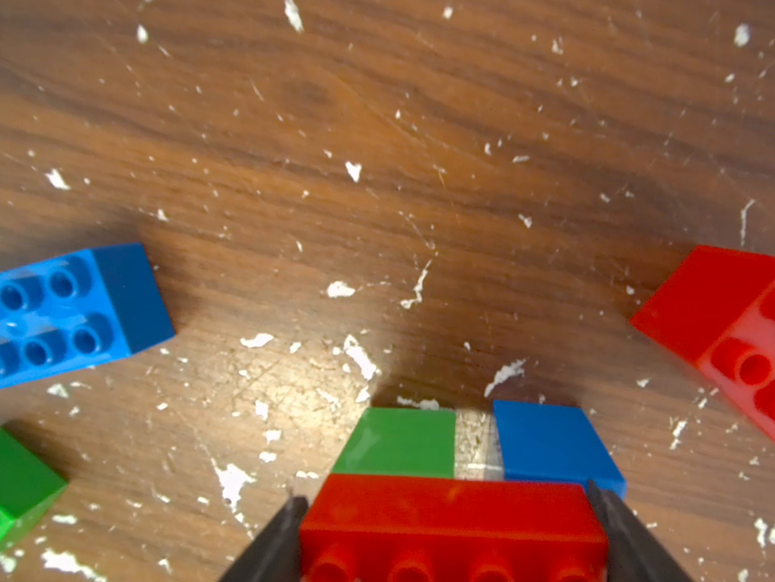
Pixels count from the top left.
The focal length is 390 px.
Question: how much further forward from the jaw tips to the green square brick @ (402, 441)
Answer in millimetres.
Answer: 21 millimetres along the approach axis.

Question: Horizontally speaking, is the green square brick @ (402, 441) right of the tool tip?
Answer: nope

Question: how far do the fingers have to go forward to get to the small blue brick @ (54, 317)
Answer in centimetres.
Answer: It's 3.8 centimetres.

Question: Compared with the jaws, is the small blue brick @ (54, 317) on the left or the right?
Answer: I'd say left.

